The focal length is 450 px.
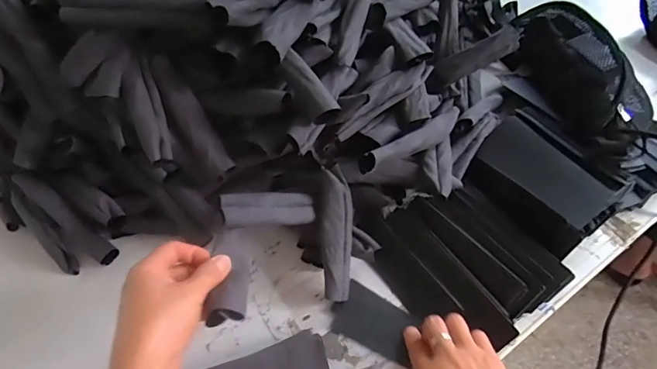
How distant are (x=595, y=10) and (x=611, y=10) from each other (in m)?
0.030

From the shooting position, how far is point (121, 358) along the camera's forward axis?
0.312 m

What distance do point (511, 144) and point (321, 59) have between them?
0.257m

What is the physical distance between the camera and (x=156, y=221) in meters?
0.537

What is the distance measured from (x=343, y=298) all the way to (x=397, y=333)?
0.067 m

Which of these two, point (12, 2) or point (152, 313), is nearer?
point (152, 313)

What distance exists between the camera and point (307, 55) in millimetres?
477

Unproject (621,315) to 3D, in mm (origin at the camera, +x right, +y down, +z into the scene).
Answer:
(831, 370, 1282)

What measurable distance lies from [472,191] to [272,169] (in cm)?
24.1

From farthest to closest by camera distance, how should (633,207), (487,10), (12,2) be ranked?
1. (487,10)
2. (633,207)
3. (12,2)

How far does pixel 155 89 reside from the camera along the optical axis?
1.602 ft

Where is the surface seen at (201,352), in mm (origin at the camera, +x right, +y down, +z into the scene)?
(-132, 175, 471)

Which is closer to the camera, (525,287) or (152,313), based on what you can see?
(152,313)

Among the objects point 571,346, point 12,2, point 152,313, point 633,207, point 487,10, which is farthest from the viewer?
point 571,346

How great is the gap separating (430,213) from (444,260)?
0.056m

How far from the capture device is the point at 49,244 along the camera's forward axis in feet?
1.709

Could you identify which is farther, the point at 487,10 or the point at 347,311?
the point at 487,10

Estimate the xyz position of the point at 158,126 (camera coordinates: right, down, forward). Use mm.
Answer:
(-183, -62, 485)

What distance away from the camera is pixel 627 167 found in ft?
1.772

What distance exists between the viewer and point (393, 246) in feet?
1.687

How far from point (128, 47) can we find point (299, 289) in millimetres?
319

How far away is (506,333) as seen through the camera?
445 millimetres

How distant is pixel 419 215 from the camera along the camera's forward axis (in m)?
0.512
